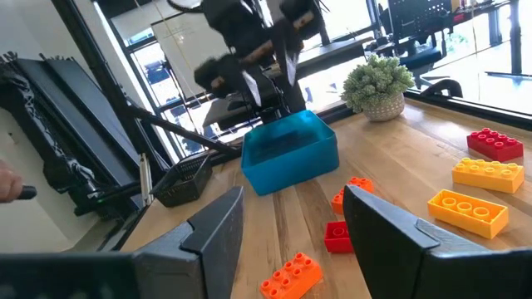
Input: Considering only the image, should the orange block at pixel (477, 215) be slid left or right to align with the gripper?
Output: left
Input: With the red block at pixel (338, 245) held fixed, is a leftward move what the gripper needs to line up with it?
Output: no
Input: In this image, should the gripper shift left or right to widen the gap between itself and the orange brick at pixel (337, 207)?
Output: left
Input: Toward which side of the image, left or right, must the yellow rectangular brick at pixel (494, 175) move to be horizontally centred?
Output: left
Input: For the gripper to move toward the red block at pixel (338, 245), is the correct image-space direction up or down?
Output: down
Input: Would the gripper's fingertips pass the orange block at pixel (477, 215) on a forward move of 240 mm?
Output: yes
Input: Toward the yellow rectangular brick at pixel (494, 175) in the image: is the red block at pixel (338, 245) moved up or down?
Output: up
